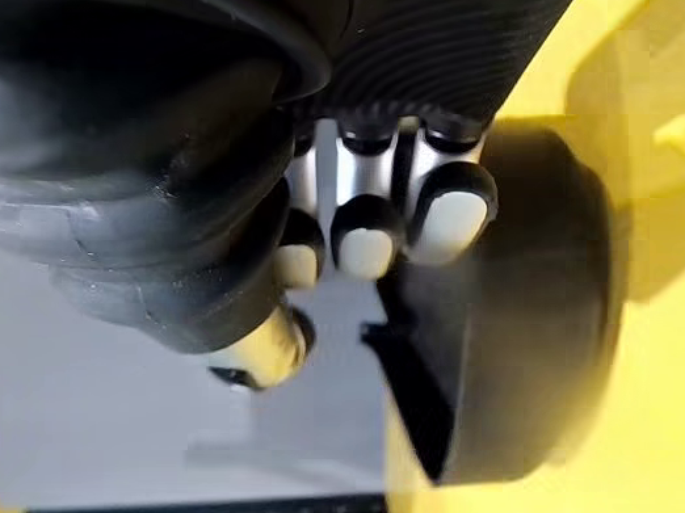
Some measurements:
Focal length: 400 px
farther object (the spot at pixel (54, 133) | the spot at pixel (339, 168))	spot at pixel (339, 168)
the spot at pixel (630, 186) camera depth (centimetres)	18
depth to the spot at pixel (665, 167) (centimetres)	16
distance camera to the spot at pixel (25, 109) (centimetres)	4
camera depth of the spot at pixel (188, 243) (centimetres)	6
